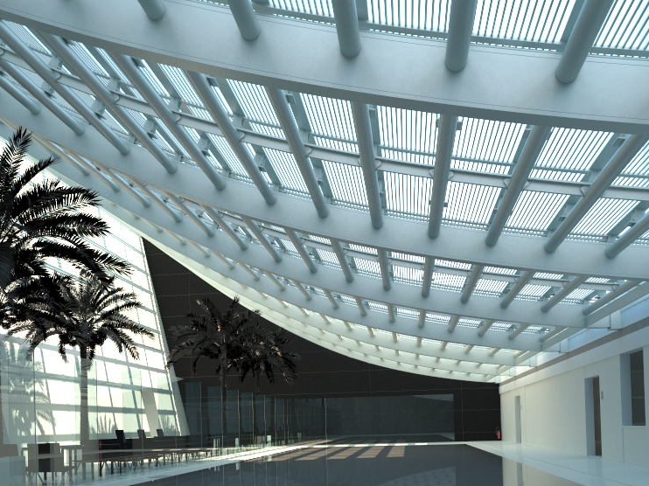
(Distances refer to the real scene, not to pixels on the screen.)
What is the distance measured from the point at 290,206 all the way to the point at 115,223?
30.8 metres

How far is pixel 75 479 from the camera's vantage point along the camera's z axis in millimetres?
14704

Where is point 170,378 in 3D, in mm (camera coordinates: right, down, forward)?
(-4427, 3847, 21593)

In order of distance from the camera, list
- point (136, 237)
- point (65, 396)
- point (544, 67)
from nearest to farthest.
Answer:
point (544, 67) → point (65, 396) → point (136, 237)

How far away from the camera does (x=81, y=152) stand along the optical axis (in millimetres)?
14405

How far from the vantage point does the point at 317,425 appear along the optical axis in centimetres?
4177

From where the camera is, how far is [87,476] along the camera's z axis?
15288 millimetres

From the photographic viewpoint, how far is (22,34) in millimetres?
11254

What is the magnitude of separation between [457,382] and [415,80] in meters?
37.2

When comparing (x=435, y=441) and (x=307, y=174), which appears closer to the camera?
(x=307, y=174)

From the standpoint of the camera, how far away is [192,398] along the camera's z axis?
23638 mm

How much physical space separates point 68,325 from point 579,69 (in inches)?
703

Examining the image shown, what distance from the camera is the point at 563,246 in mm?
13054

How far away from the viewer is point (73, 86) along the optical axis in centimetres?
1141

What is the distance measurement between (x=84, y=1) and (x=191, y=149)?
419cm

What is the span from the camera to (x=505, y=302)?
59.6 feet

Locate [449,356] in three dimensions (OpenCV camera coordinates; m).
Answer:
(5.03, 4.51, 30.74)

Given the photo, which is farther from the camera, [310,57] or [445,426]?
[445,426]

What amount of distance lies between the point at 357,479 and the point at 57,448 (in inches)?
237

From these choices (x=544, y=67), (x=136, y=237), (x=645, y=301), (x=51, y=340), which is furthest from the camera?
(x=136, y=237)

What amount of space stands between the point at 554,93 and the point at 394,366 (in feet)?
120

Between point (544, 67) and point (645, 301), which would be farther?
point (645, 301)

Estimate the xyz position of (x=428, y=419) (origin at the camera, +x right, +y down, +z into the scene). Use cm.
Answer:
(574, 954, 4121)
